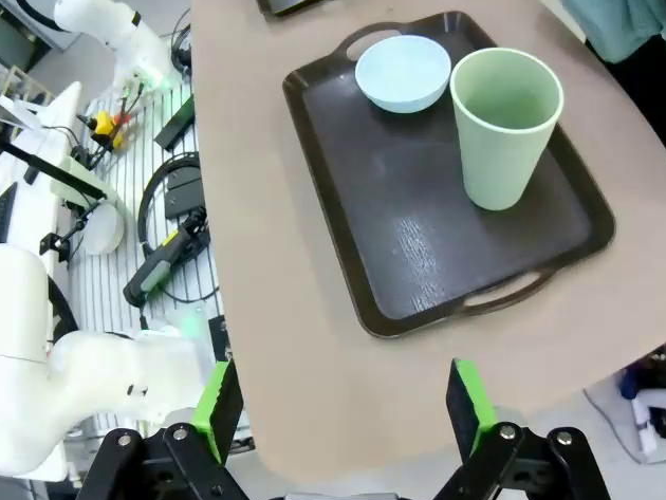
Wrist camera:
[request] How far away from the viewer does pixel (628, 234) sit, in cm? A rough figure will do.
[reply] Approximately 33 cm.
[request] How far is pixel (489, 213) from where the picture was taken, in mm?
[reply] Around 384 mm.
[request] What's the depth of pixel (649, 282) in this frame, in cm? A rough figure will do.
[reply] About 31 cm.
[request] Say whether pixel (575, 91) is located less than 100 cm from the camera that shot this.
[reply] yes
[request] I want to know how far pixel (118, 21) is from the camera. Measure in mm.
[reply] That's 689 mm.
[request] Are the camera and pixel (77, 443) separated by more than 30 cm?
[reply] yes
